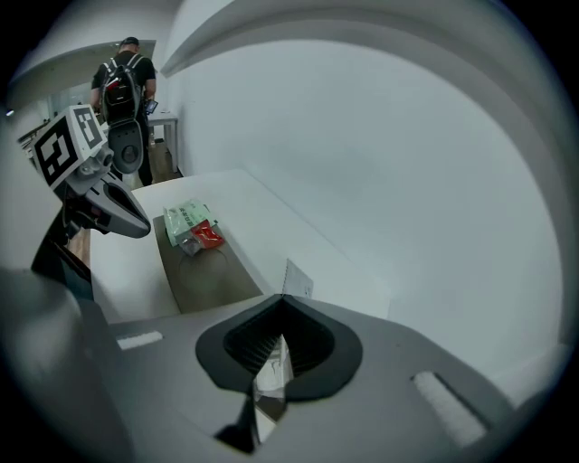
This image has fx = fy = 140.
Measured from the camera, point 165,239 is 7.5in away.
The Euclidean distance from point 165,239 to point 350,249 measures 18.5in.
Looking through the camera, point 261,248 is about 13.4in away.
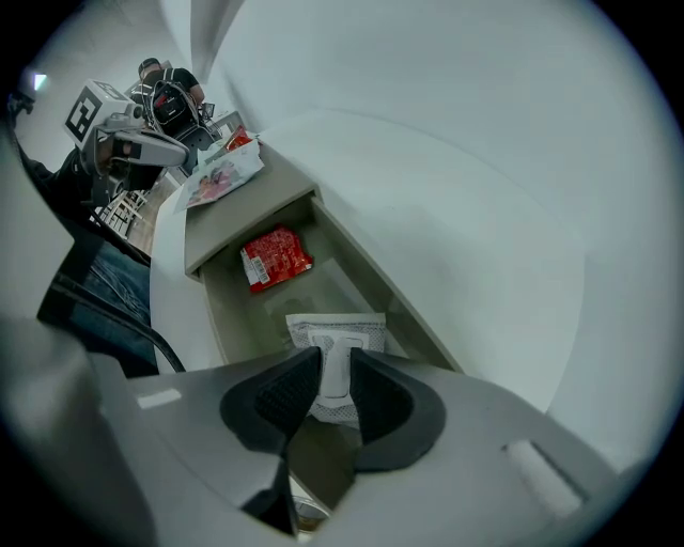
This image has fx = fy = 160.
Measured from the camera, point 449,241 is 5.6in away.
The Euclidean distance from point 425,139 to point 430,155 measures 2.6in.
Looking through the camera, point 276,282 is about 5.2in away.
